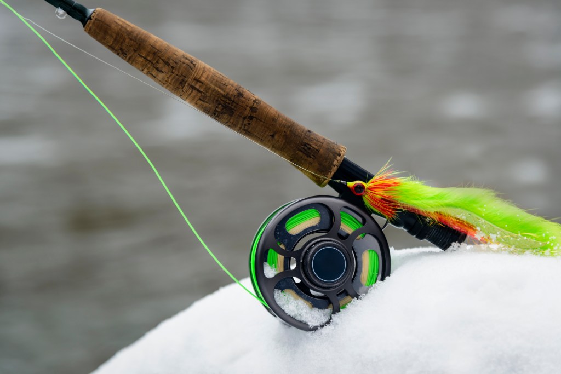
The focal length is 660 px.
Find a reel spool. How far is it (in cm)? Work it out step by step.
Position in the image: (316, 259)
Edges: (257, 294), (377, 224)
Apparent size = sqrt((377 - 257)^2 + (294 - 224)^2) = 139 px
True size: about 8.3 cm
Distance = focal length * true size / apparent size = 660 * 8.3 / 139 = 39.4 cm
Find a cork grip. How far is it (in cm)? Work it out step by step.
Position in the image: (218, 95)
Edges: (91, 17), (335, 169)
Apparent size = sqrt((335 - 91)^2 + (169 - 17)^2) = 287 px
True size: about 17.5 cm
Distance = focal length * true size / apparent size = 660 * 17.5 / 287 = 40.2 cm
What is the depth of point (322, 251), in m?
0.391
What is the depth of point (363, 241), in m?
0.402
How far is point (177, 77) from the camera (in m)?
0.393
